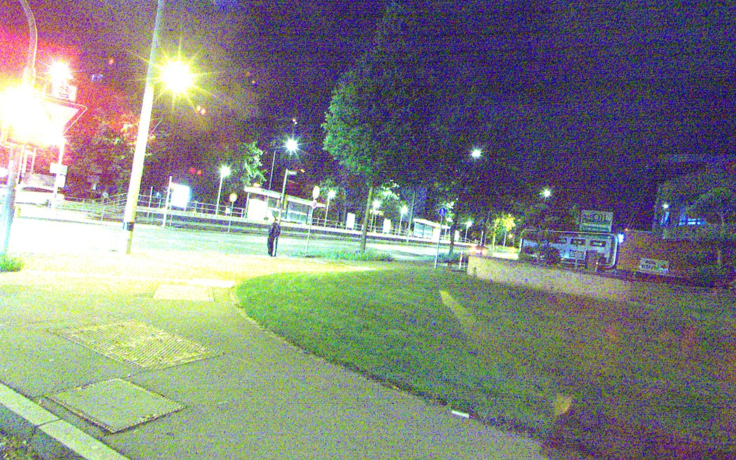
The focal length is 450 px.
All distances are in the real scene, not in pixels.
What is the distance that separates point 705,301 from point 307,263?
12.0 meters

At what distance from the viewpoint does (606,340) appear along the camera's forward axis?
18.0 ft

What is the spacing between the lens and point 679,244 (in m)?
55.6

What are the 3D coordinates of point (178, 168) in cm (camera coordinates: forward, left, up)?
(6980, 2991, 929)

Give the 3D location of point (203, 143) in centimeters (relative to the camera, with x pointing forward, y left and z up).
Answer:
(5526, 2054, 1037)

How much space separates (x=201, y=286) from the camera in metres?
8.76

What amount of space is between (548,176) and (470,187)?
83.7 ft

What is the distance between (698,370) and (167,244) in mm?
18989

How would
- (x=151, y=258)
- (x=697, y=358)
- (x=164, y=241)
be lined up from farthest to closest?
1. (x=164, y=241)
2. (x=151, y=258)
3. (x=697, y=358)

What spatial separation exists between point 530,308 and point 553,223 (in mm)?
8822

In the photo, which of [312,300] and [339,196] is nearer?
[312,300]

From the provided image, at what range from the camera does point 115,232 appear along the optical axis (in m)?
21.3

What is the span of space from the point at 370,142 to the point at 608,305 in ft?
72.9

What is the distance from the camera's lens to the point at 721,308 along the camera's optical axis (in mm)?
8678

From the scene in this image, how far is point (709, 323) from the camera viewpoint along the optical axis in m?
6.57

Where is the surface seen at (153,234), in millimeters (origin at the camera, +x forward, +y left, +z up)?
(22812, 11135, -241)

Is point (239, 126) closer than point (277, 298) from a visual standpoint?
No

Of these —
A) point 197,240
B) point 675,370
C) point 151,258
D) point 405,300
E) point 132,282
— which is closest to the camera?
point 675,370

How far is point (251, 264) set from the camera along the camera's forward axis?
14123 millimetres

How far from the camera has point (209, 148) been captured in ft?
183

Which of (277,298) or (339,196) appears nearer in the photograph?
(277,298)

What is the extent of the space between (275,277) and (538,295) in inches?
242

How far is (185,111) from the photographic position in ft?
229
